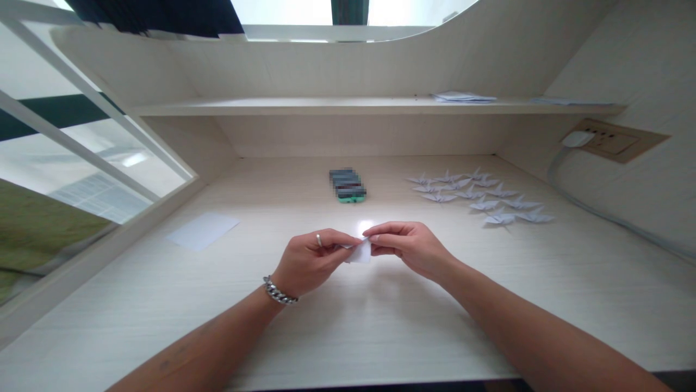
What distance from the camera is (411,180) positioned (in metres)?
0.50

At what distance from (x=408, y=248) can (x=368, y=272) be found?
11.0 cm

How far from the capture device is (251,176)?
0.61m

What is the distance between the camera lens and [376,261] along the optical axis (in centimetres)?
29.1

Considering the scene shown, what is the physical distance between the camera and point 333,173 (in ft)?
1.57

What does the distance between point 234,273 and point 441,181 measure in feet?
1.76

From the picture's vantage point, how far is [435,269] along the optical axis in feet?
0.68

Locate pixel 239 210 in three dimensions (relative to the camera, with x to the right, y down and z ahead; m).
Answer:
(-0.271, 0.043, 0.403)

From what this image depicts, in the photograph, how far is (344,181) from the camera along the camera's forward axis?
1.422 ft

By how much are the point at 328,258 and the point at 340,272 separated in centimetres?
9.6

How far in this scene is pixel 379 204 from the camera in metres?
0.42

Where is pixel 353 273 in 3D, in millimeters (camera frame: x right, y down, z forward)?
(-2, 163, 273)

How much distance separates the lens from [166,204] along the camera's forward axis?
1.239ft

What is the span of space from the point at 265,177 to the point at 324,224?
0.40 metres

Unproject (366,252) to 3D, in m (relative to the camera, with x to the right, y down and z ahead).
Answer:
(0.015, 0.102, 0.236)

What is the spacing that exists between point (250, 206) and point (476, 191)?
0.57m

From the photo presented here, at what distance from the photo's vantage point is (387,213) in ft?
1.28
